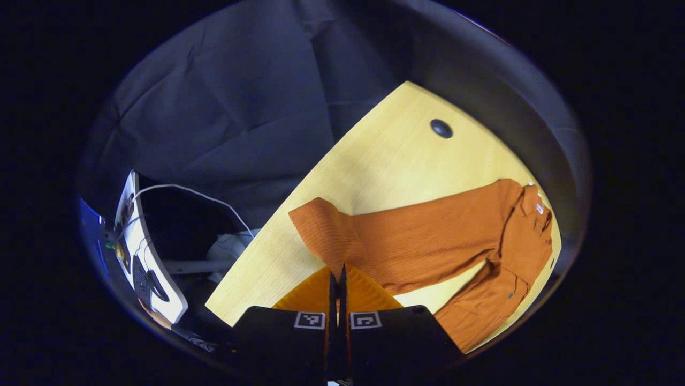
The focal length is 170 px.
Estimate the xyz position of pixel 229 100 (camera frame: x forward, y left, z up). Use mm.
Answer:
(305, 290, 287)

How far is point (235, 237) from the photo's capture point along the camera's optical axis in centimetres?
87.1

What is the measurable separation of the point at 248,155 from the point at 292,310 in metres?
0.606

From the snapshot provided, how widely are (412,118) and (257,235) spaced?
0.369 m

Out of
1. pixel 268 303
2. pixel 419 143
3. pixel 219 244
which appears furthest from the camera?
pixel 219 244

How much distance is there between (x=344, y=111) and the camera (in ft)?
1.713

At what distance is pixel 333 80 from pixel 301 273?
511mm

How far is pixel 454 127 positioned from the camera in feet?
0.926

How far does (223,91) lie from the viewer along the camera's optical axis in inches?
10.58

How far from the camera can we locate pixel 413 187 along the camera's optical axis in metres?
0.247

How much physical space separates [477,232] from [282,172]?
701 millimetres

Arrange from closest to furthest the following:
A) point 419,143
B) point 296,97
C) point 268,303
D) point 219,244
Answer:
point 268,303
point 419,143
point 296,97
point 219,244

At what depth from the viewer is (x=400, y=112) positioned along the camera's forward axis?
29.5 cm

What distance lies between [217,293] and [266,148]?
52.9 cm

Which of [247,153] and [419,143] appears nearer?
[419,143]

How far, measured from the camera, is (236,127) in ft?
1.336

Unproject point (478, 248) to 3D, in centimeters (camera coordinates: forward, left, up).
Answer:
(20.7, -23.1, -9.8)

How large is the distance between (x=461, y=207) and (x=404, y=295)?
18.0cm

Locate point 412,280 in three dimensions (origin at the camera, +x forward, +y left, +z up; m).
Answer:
(0.204, -0.104, -0.135)

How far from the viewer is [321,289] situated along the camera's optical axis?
0.104 meters

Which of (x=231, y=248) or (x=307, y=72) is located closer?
(x=307, y=72)

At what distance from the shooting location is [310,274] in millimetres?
213

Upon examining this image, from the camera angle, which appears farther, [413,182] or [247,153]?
[247,153]
